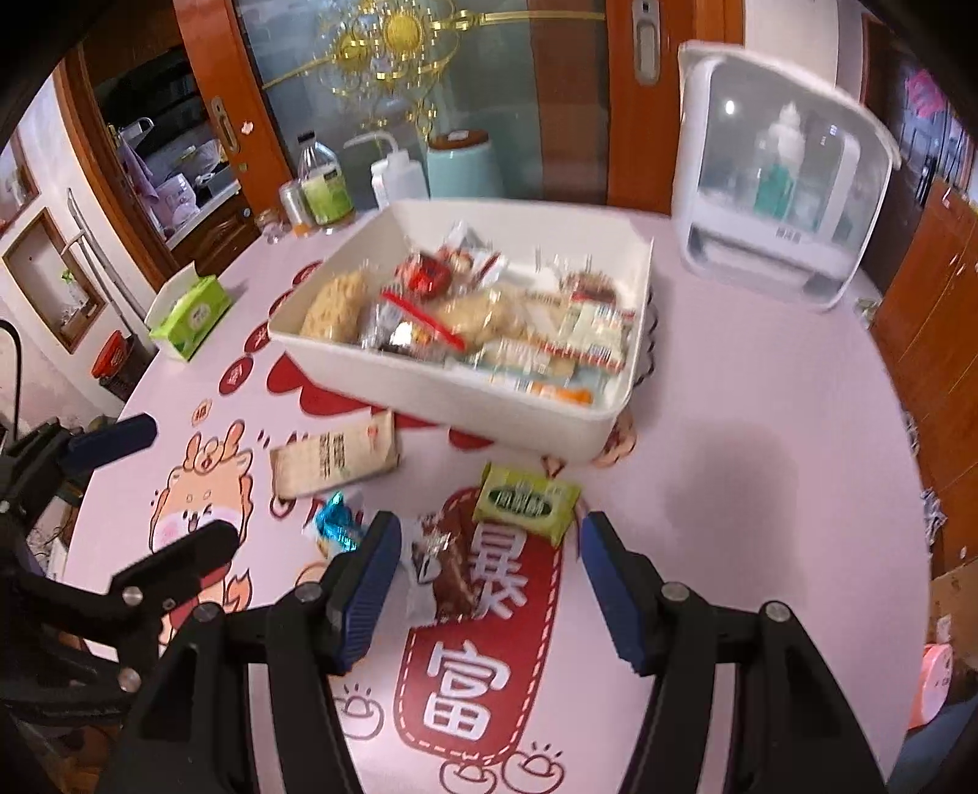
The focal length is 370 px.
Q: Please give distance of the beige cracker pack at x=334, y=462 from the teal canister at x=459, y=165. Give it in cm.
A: 41 centimetres
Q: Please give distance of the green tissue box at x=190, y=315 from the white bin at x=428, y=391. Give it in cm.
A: 47 centimetres
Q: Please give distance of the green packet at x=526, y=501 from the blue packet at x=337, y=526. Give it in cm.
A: 14 centimetres
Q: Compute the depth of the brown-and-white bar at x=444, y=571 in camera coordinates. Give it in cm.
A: The brown-and-white bar at x=444, y=571 sits about 24 centimetres away.
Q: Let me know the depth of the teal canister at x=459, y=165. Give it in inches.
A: 17 inches from the camera.
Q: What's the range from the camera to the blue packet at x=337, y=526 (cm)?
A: Depth: 26 centimetres.
